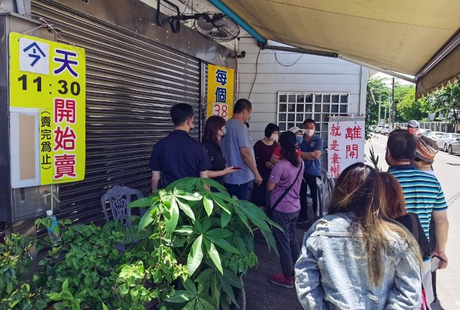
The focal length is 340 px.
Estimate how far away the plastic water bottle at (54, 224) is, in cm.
192.2
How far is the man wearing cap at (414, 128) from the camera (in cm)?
562.5
